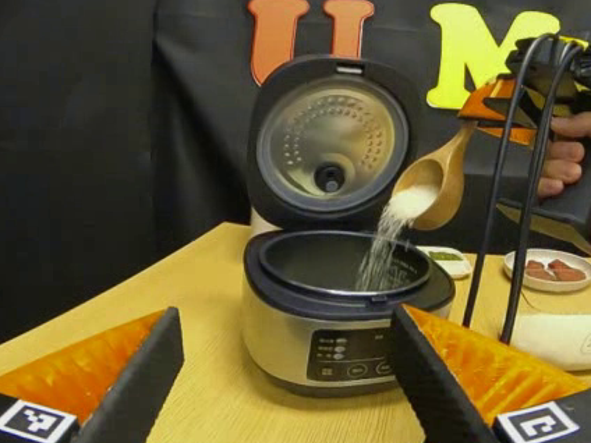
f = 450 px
Q: what is distance of the rice cooker located at (328, 314) to the camera
(Unit: meters)
A: 0.400 m
Q: what is distance of the spot at (220, 98) to the camera
(Unit: meters)
A: 1.016 m
Q: what is distance of the spot at (351, 394) to the camera
(Unit: meters)
A: 0.450 m
